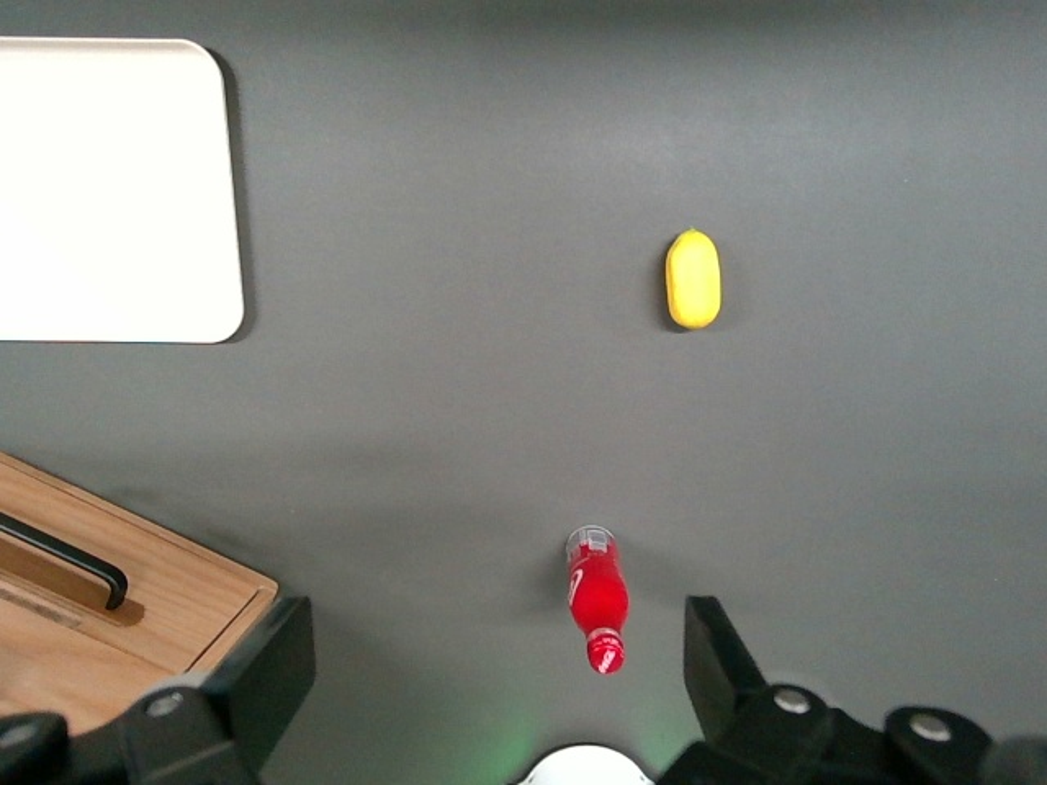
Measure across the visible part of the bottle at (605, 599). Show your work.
Real size ~ 5.0 cm
Endpoints: (568, 601), (627, 599)
Apparent size = sqrt((627 - 568)**2 + (601 - 599)**2) = 59 px
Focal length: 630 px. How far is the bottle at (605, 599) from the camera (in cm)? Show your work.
Depth = focal length * real size / apparent size = 630 * 5.0 / 59 = 53.4 cm
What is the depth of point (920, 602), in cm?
66.9
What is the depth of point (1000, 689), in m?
0.69
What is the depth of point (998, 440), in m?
0.63
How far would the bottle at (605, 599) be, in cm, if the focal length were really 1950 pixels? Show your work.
Depth = focal length * real size / apparent size = 1950 * 5.0 / 59 = 165.3 cm
